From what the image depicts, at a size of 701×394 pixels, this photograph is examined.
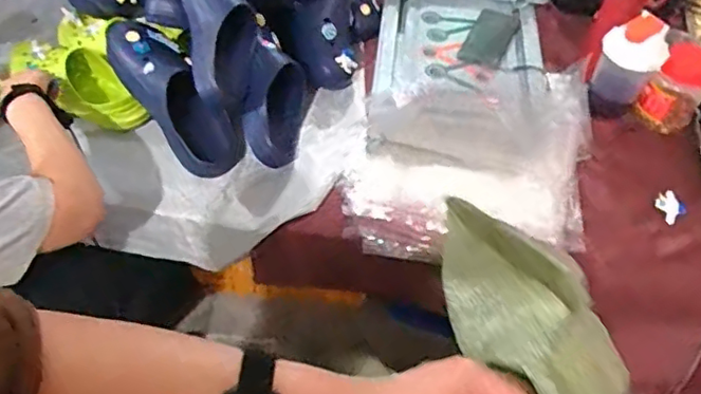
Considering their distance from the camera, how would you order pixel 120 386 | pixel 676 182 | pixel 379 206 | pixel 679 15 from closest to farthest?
pixel 120 386 < pixel 379 206 < pixel 676 182 < pixel 679 15

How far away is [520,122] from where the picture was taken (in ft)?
3.418

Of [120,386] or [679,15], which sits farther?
[679,15]

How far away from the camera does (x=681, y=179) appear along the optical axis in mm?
1099

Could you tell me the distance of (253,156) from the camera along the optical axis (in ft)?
3.448

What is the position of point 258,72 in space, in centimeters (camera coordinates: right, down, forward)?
(-15.2, -20.6, 100.0)

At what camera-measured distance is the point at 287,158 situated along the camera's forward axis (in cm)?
105.8

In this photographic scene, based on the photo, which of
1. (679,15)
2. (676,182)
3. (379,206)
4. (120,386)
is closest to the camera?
(120,386)

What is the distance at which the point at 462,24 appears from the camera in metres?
1.200

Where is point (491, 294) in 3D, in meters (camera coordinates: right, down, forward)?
(0.095, 0.065, 0.439)

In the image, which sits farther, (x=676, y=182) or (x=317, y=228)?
(x=676, y=182)

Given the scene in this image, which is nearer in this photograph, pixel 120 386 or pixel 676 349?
pixel 120 386

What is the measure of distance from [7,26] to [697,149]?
1.380m

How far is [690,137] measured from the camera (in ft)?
3.760

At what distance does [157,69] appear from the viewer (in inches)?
39.01

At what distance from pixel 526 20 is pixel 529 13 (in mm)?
36

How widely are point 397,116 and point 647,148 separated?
0.453 m

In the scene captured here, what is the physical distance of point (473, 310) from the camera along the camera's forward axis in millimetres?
448

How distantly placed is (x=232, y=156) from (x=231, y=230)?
0.129 m

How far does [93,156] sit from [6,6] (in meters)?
0.497

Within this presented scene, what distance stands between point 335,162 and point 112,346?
0.711 metres

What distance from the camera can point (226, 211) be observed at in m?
1.002

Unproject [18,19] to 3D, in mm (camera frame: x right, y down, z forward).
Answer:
(-714, -382, 1266)
